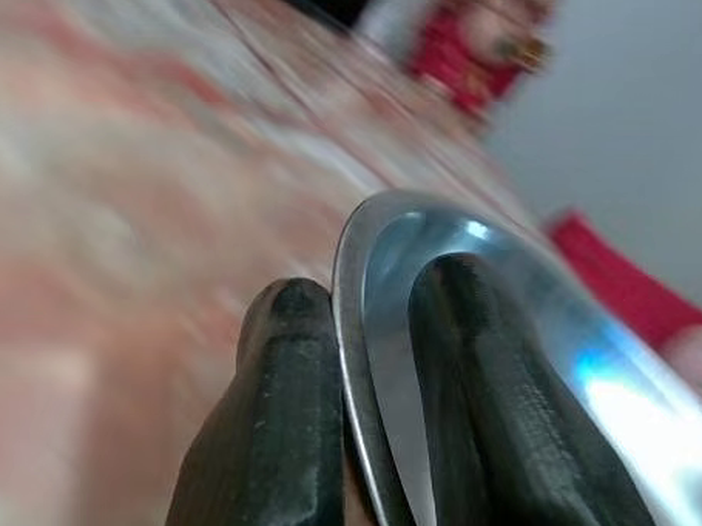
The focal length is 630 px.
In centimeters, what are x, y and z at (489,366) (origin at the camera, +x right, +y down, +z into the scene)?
(1.5, 1.1, 6.9)

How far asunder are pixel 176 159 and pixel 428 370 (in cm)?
27.5

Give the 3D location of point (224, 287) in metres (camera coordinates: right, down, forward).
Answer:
(-0.056, 0.011, 0.275)

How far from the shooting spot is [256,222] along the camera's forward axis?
33.0cm

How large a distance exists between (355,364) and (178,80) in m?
0.370

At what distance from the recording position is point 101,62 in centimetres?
36.5

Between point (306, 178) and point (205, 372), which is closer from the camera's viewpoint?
point (205, 372)

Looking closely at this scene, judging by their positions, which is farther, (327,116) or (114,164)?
(327,116)

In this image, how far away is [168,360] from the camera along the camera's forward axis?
0.225 metres

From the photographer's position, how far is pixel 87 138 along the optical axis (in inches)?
11.75

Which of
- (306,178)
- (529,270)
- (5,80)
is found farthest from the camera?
(306,178)

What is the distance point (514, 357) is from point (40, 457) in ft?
0.490

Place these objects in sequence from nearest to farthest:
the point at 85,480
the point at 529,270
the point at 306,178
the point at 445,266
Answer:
the point at 445,266 < the point at 85,480 < the point at 529,270 < the point at 306,178

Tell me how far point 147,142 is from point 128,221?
7.4 centimetres

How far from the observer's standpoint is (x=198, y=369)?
0.753 ft

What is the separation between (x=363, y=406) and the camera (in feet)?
0.256

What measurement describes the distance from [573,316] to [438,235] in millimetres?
75

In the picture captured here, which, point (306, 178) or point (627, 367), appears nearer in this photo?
point (627, 367)

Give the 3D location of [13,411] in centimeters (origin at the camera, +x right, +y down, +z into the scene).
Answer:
(-9.6, 4.2, 17.4)

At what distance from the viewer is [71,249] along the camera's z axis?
239mm

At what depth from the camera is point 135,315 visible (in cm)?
23.2

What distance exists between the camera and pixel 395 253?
0.509ft

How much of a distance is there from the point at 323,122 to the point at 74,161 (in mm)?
262
